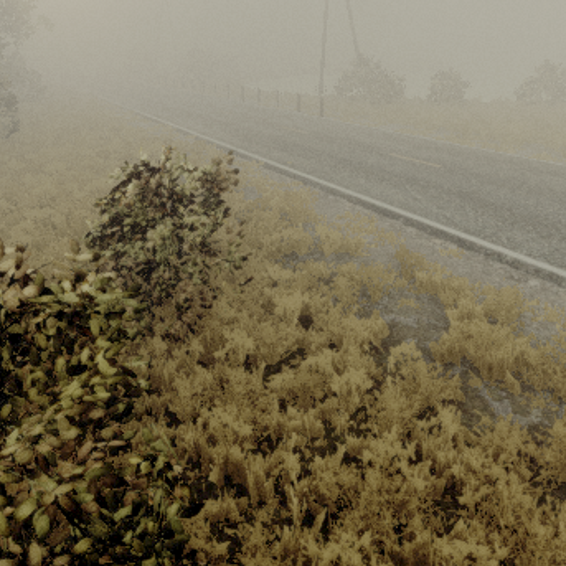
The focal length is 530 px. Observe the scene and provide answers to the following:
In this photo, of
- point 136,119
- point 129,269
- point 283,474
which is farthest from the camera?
point 136,119

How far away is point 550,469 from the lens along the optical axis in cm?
522

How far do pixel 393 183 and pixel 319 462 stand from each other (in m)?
10.2

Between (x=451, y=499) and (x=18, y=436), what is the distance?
4.09 meters

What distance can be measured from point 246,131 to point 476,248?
1439 cm

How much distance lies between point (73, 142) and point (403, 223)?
1464 centimetres

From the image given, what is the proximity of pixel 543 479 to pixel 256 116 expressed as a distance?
23786mm

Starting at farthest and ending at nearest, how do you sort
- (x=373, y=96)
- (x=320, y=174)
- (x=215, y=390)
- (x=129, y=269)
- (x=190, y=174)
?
1. (x=373, y=96)
2. (x=320, y=174)
3. (x=129, y=269)
4. (x=190, y=174)
5. (x=215, y=390)

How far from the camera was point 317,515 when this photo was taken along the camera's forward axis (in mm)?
4833

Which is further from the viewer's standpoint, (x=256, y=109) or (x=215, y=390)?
(x=256, y=109)

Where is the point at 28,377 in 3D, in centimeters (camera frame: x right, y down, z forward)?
(-155, 56, 319)

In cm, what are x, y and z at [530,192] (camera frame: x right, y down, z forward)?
(597, -228, 1311)

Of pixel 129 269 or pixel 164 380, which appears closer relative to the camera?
pixel 164 380

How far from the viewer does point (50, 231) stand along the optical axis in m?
11.5

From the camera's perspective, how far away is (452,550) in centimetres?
429

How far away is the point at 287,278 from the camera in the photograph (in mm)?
8825

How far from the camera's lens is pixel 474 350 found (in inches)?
261

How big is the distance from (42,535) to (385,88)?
30.7 meters

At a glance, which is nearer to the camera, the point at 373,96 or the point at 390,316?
the point at 390,316

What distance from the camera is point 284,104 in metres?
33.3

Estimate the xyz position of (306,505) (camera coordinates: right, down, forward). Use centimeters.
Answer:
(18, 194, 497)
